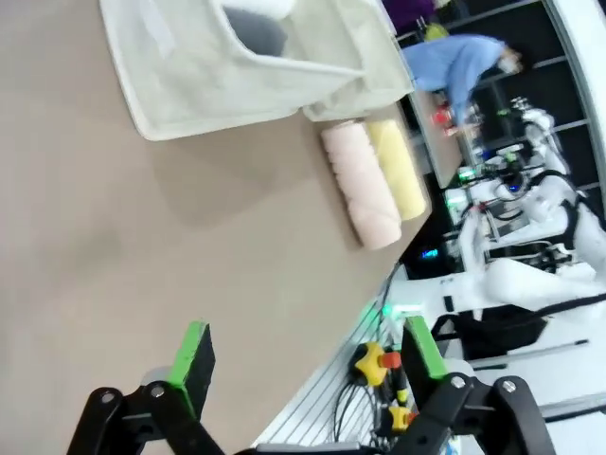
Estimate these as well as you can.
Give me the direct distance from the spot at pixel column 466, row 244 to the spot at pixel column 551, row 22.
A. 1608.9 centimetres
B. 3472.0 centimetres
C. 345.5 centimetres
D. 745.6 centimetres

C. 345.5 centimetres

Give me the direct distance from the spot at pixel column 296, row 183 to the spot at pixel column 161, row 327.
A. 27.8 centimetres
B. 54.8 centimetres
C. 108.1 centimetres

A. 27.8 centimetres

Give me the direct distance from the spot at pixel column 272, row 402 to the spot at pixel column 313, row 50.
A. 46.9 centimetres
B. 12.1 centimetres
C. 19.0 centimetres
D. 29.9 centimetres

A. 46.9 centimetres

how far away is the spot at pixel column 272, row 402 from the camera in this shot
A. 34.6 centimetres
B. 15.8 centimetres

A. 34.6 centimetres

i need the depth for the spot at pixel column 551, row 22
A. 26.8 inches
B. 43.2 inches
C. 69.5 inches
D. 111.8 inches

D. 111.8 inches

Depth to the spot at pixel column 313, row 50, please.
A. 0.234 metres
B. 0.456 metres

B. 0.456 metres

